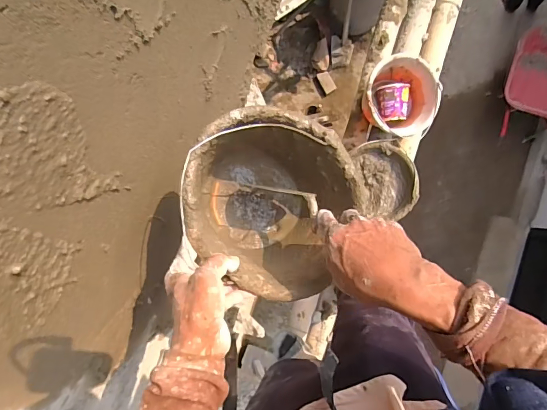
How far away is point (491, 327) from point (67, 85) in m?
0.430

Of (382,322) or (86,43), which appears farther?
(382,322)

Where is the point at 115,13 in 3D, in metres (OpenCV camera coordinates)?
(-0.151, -0.184, 0.372)

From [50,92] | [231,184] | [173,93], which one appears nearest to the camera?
[50,92]

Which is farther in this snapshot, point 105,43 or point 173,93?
point 173,93

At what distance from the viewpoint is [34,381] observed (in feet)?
1.452

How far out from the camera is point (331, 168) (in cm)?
54.7

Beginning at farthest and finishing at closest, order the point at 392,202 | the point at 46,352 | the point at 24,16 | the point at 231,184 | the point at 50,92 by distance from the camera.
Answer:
the point at 392,202
the point at 231,184
the point at 46,352
the point at 50,92
the point at 24,16

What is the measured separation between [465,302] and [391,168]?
2.959ft

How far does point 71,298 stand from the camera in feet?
1.509

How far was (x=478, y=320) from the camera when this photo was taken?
33.6cm

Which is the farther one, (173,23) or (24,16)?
(173,23)

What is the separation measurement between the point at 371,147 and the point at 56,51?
0.981 m

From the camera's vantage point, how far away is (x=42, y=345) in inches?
17.07

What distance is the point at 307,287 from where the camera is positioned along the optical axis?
1.766 ft

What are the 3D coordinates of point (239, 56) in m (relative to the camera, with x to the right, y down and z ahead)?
(-0.073, -0.316, 0.828)

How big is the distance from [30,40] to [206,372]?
0.326 m

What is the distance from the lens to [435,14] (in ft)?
4.380

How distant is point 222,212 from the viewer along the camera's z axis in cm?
65.2

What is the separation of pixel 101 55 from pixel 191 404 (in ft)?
1.147

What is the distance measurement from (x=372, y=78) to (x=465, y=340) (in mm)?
979

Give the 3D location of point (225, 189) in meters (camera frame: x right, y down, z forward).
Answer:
(-0.081, -0.026, 0.647)

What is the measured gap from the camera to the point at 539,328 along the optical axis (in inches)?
13.41
